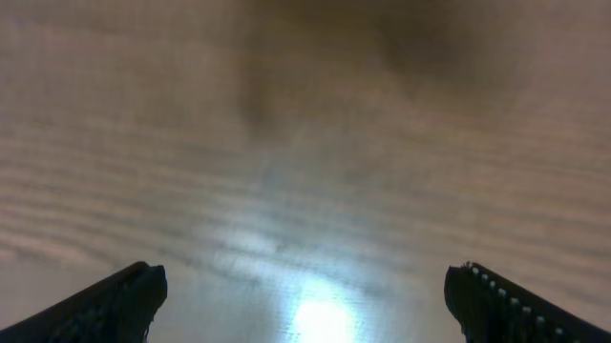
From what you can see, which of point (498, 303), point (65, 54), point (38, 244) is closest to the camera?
point (498, 303)

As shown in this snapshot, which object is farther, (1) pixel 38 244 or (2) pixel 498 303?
(1) pixel 38 244

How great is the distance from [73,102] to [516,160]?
259mm

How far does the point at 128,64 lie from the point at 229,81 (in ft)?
0.19

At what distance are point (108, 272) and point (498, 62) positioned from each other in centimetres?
26.7

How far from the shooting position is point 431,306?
19.6cm

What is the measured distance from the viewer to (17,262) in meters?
0.20

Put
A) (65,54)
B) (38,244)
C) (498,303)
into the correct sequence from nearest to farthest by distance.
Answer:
(498,303)
(65,54)
(38,244)

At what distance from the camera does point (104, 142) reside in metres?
0.18

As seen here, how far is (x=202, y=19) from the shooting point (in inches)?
6.63

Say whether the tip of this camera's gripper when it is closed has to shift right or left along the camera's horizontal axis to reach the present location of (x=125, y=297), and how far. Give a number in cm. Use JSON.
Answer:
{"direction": "left", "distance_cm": 4.7}

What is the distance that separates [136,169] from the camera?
18.6cm

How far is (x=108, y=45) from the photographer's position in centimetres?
17.3

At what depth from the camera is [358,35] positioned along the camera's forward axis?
167mm

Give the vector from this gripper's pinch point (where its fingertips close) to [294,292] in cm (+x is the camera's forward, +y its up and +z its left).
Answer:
(10.2, -4.3, 0.8)

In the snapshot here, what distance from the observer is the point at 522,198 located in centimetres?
18.0

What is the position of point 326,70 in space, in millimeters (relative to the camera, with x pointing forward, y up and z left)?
(171, 56, -10)

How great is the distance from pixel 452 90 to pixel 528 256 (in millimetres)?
112

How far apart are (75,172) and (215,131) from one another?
92mm

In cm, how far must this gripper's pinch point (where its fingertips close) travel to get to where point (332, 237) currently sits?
9.6

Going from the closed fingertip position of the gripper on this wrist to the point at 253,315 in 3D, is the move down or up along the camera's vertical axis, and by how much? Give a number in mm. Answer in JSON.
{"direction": "down", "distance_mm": 61}

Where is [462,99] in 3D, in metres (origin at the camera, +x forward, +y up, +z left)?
(0.171, 0.040, -0.086)

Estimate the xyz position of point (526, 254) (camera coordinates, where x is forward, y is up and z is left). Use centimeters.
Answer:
(18.7, -5.1, -13.3)

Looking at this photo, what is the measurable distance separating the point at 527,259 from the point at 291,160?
15.6 centimetres

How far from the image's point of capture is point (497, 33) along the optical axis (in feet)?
0.54
